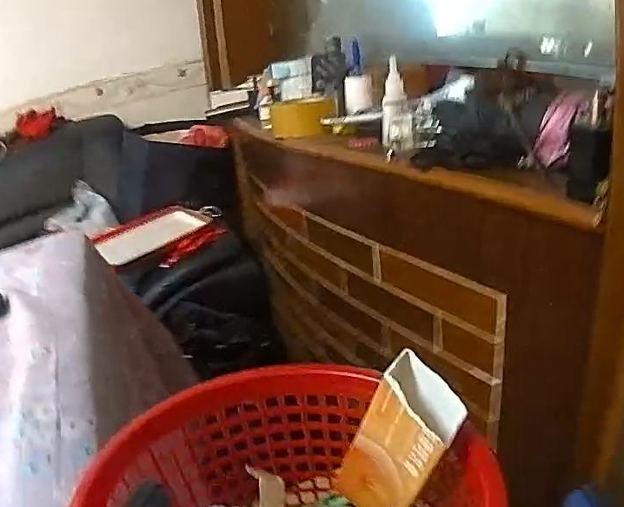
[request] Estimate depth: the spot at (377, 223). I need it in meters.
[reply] It's roughly 0.648m from the lens.
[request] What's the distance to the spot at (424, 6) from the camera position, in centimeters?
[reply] About 72.1cm from the camera.
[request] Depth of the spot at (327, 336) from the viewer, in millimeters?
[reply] Close to 880mm.
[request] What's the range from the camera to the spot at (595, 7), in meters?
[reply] Roughly 0.451m from the viewpoint.
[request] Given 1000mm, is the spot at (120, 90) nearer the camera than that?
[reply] no
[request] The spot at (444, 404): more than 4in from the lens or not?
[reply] yes
